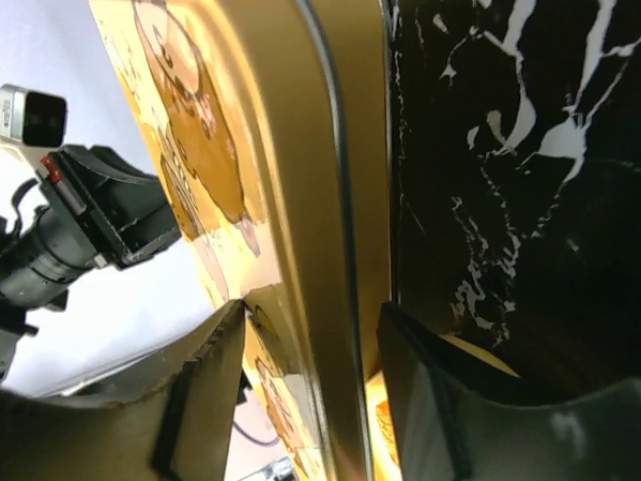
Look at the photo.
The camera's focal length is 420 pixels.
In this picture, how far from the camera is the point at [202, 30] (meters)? Roughly 0.080 m.
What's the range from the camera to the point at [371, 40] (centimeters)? Roughly 10.6 cm.
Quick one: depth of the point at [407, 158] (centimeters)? Roughly 12.8 cm.
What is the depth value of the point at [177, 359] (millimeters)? Roughly 88 mm.
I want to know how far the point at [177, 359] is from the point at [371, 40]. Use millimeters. Roughly 89 mm.
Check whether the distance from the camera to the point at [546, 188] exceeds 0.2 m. Nope.
